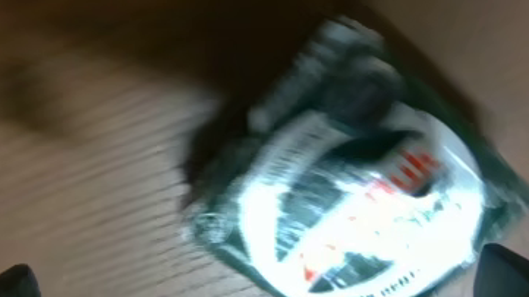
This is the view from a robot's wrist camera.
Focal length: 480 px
width (the small green packet): 6.4 cm.
the small green packet depth from viewpoint: 11.0 cm.
